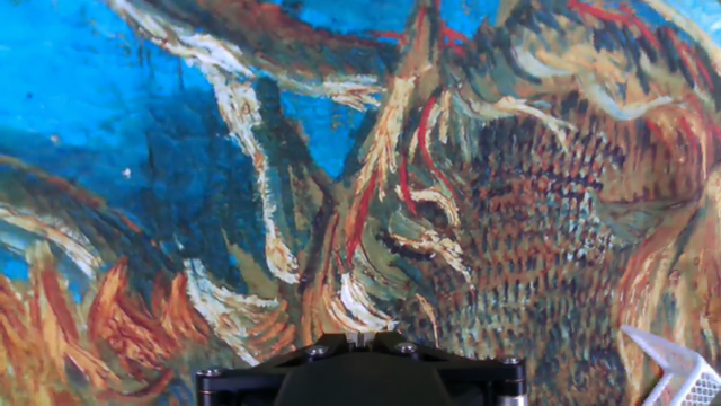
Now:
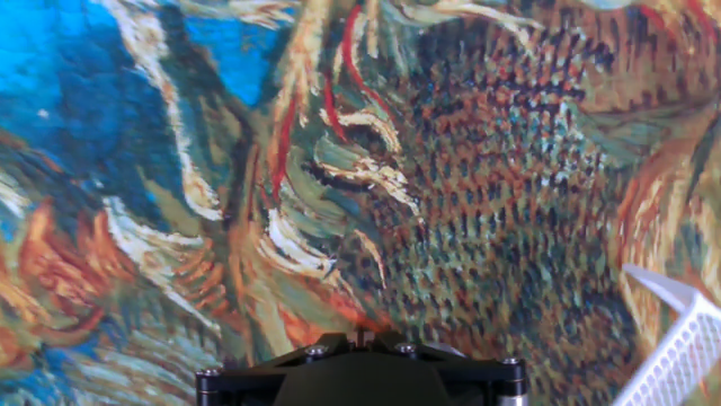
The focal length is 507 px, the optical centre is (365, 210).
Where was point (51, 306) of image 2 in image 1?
[120, 369]
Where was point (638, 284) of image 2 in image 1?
[630, 341]
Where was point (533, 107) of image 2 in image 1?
[565, 194]
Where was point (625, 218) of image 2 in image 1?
[624, 287]
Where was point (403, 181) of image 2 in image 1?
[459, 251]
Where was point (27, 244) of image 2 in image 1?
[97, 305]
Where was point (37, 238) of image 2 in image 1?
[108, 300]
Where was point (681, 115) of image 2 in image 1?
[670, 208]
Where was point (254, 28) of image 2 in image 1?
[343, 108]
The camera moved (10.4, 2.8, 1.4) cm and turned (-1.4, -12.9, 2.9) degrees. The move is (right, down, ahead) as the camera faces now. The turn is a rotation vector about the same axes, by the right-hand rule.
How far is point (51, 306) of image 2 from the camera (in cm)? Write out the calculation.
In image 1: (120, 369)
Lens distortion: small
Without the rotation = (120, 369) rotated by (1.4, 12.9, -2.9) degrees = (257, 353)
Disparity in x = 257 - 51 = 206 px
Pixels from centre = 257 - 365 = -108 px
Depth = (focal length · move right - pixels from centre · move ahead) / disparity = (507 · 10.4 - (-108) · 1.4) / 206 = (5272.8 - (-151.2)) / 206 = 5424 / 206 = 26.3 cm
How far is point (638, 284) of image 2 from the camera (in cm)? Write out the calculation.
In image 1: (630, 341)
Lens distortion: small
Without the rotation = (630, 341) rotated by (1.4, 12.9, -2.9) degrees = (803, 330)
Disparity in x = 803 - 638 = 165 px
Pixels from centre = 803 - 365 = 438 px
Depth = (focal length · move right - pixels from centre · move ahead) / disparity = (507 · 10.4 - 438 · 1.4) / 165 = (5272.8 - 613.2) / 165 = 4659.6 / 165 = 28.2 cm
